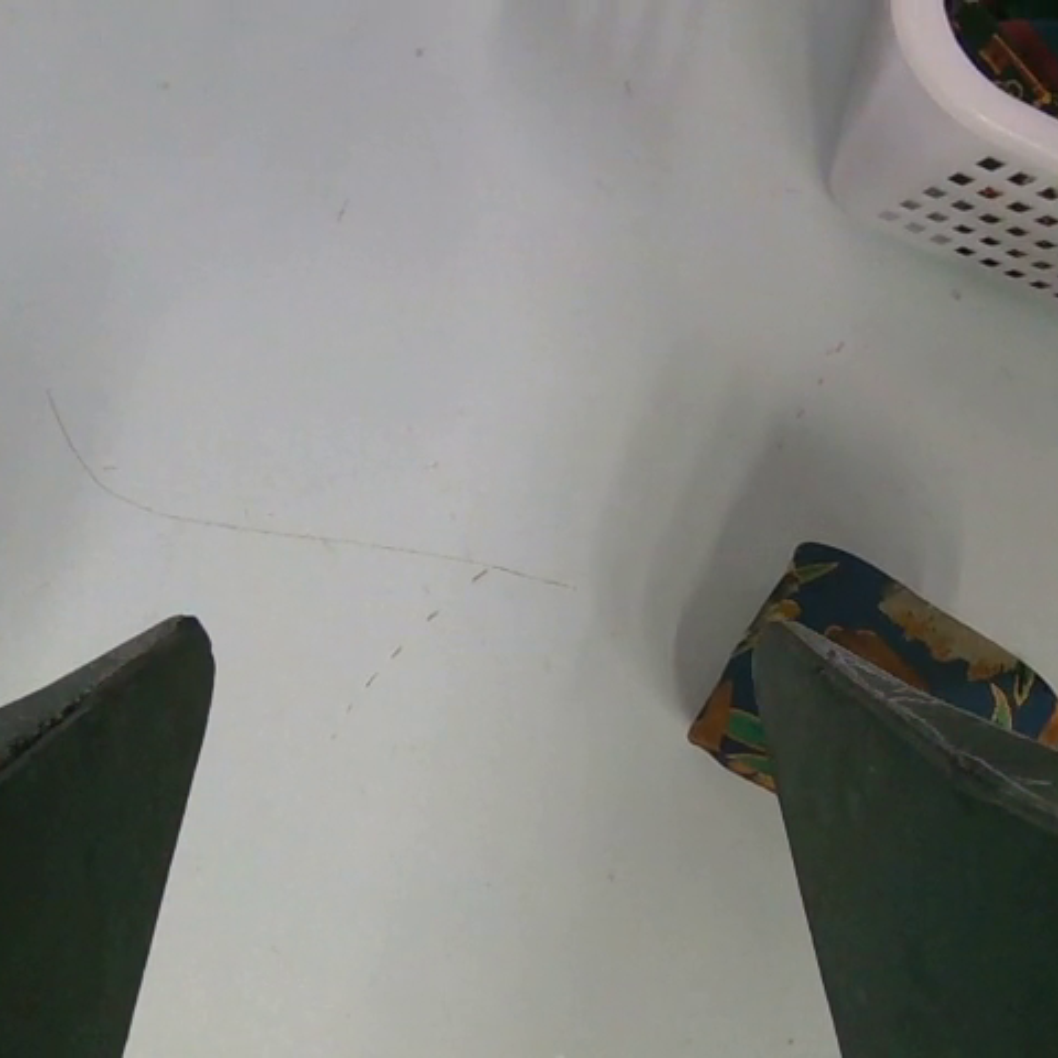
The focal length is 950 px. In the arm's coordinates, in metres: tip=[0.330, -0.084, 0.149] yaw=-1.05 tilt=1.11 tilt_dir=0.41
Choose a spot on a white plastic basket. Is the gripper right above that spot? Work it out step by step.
White plastic basket: at (973, 175)
Spot straight below the gripper: (381, 688)
Offset right in the image ≈ 0.164 m
Offset up in the image ≈ 0.148 m
Image right, in the arm's axes = (cos(yaw), sin(yaw)) = (cos(-1.05), sin(-1.05)) = (0.498, -0.867)
Image up, in the arm's axes = (-sin(yaw), cos(yaw)) = (0.867, 0.498)
Move = offset right * image right + offset up * image up = 0.164 * (0.498, -0.867) + 0.148 * (0.867, 0.498) = (0.210, -0.068) m
New position = tip + move = (0.330, -0.084) + (0.210, -0.068) = (0.540, -0.152) m
Length of the move = sqrt(0.210^2 + (-0.068)^2) = 0.221 m
Lined up (within 0.02 m)? 0.221 >= 0.02, so no
